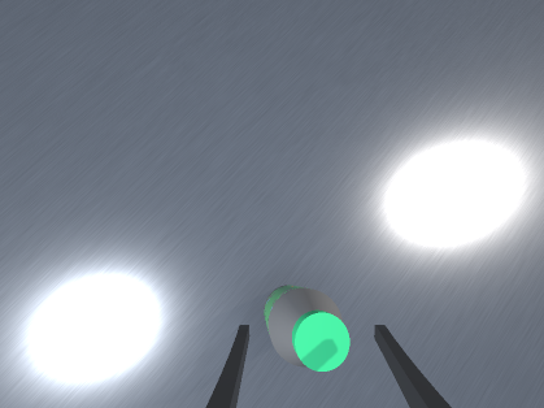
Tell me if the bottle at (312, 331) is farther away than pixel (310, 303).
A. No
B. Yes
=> A. No
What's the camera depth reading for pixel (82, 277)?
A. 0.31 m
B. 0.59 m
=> A. 0.31 m
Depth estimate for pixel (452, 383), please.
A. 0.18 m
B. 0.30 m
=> B. 0.30 m
